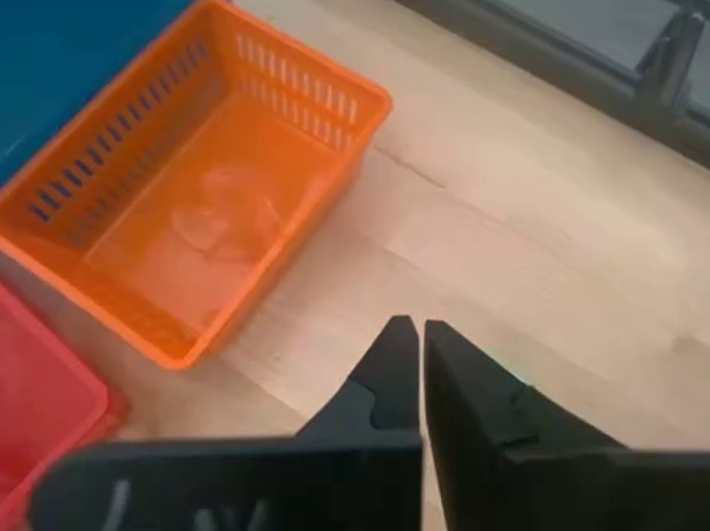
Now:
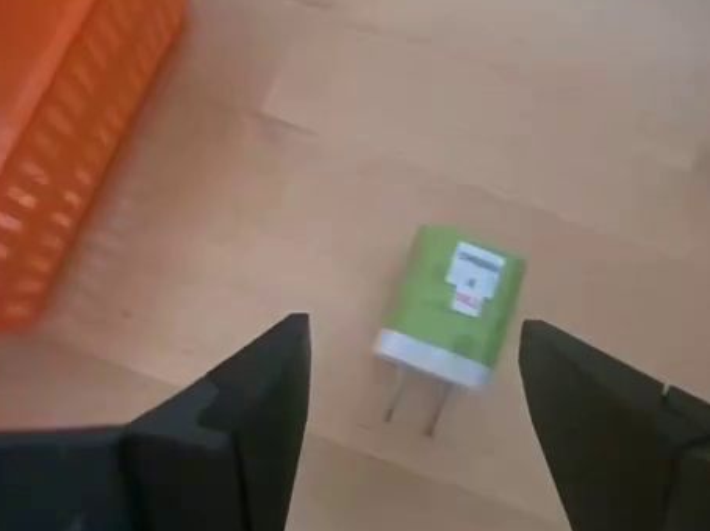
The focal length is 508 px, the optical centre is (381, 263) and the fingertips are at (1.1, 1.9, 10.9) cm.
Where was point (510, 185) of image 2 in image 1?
[543, 331]
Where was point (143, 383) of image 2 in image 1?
[284, 408]
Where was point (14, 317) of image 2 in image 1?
[220, 347]
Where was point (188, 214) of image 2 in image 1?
[326, 303]
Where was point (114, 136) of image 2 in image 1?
[296, 248]
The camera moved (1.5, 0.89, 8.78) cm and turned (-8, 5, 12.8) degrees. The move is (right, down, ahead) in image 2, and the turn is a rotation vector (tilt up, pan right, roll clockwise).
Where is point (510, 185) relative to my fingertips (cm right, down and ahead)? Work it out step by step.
Match in image 1: (543, 331)
Lens distortion: small
With the camera's turn undone = (543, 331) rotated by (8, -5, -12.8) degrees = (498, 228)
Shift in y = 228 - 185 = 43 px
Pixels from centre = 228 - 263 = -35 px
Depth = (focal length × move down - pixels from centre × move ahead) / shift = (508 × 0.89 - (-35) × 8.78) / 43 = (452.12 - (-307.3)) / 43 = 759.42 / 43 = 17.7 cm
Right of the camera = (x - centre x) × depth / focal length = (510 - 381) × 17.7 / 508 = 4.5 cm
Down from the camera = (y - centre y) × depth / focal length = (185 - 263) × 17.7 / 508 = -2.7 cm
Offset = (right, down, depth) - fingertips = (4.5, -2.7, 17.7) - (1.1, 1.9, 10.9) = (3.4, -4.6, 6.8) cm
Would closing now pinch that exact spot? no
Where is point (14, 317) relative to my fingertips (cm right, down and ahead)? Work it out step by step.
Match in image 1: (220, 347)
Lens distortion: small
With the camera's turn undone = (220, 347) rotated by (8, -5, -12.8) degrees = (189, 316)
Shift in x = 189 - 14 = 175 px
Pixels from centre = 189 - 381 = -192 px
Depth = (focal length × move right - pixels from centre × move ahead) / shift = (508 × 1.5 - (-192) × 8.78) / 175 = (762 - (-1685.76)) / 175 = 2447.76 / 175 = 14.0 cm
Right of the camera = (x - centre x) × depth / focal length = (14 - 381) × 14.0 / 508 = -10.1 cm
Down from the camera = (y - centre y) × depth / focal length = (317 - 263) × 14.0 / 508 = 1.5 cm
Offset = (right, down, depth) - fingertips = (-10.1, 1.5, 14.0) - (1.1, 1.9, 10.9) = (-11.2, -0.4, 3.1) cm
Would closing now pinch that exact spot? no
